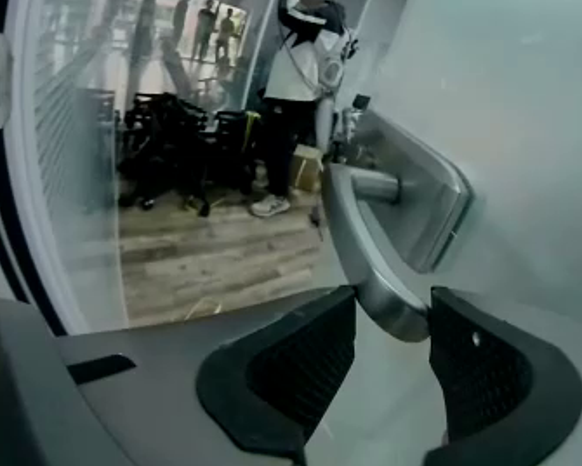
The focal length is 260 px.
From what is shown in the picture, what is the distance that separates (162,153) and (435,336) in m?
1.84

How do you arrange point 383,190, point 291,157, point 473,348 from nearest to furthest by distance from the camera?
1. point 473,348
2. point 383,190
3. point 291,157

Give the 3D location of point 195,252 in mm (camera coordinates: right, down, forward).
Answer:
(-486, 110, 1426)

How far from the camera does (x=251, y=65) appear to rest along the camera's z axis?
6.570ft

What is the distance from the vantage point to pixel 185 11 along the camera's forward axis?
1.58 meters

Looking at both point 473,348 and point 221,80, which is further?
point 221,80

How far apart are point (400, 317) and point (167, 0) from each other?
236.3 cm

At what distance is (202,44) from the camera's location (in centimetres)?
177.5

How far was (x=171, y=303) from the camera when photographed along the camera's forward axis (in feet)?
3.91

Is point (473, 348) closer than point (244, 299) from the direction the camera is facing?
Yes

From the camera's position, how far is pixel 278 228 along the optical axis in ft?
5.52

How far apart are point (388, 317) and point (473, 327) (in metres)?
0.04

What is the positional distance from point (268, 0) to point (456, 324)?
8.266 ft

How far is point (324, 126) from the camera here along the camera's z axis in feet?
5.65

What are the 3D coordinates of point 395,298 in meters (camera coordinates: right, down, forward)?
(0.038, 0.026, 0.097)

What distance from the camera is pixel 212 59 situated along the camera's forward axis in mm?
1876

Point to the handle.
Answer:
(365, 240)

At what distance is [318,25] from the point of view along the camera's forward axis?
4.152ft
